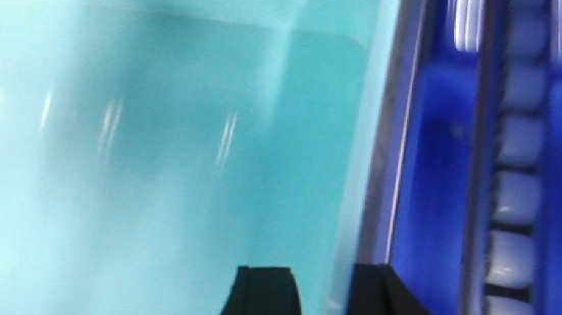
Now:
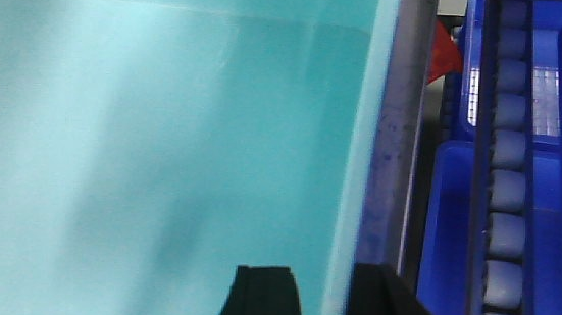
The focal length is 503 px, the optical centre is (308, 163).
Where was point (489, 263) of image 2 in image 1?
[493, 234]
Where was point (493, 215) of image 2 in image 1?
[500, 174]
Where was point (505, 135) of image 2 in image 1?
[518, 71]
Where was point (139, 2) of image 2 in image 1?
out of view
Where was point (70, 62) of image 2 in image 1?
out of view
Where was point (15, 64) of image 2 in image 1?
out of view
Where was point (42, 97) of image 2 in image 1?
out of view
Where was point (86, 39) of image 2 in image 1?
out of view
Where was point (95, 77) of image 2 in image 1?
out of view
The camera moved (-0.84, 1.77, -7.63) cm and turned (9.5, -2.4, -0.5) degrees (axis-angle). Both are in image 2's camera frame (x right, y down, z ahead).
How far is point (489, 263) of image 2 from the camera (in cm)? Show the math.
Match in image 1: (493, 234)
Lens distortion: small
Without the rotation = (493, 234) rotated by (-9.5, 2.4, 0.5) degrees = (524, 326)
Shift in y = 326 − 263 = 63 px
Pixels from centre = 326 − 163 = 163 px
Depth = (focal length × move down − pixels from centre × move ahead) ÷ shift = (503 × 1.77 − 163 × (-7.63)) ÷ 63 = (890.31 − (-1243.69)) ÷ 63 = 2134 ÷ 63 = 33.9 cm
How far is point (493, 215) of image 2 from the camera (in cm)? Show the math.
Match in image 1: (500, 174)
Lens distortion: small
Without the rotation = (500, 174) rotated by (-9.5, 2.4, 0.5) degrees = (528, 261)
Shift in y = 261 − 215 = 46 px
Pixels from centre = 261 − 163 = 98 px
Depth = (focal length × move down − pixels from centre × move ahead) ÷ shift = (503 × 1.77 − 98 × (-7.63)) ÷ 46 = (890.31 − (-747.74)) ÷ 46 = 1638.05 ÷ 46 = 35.6 cm
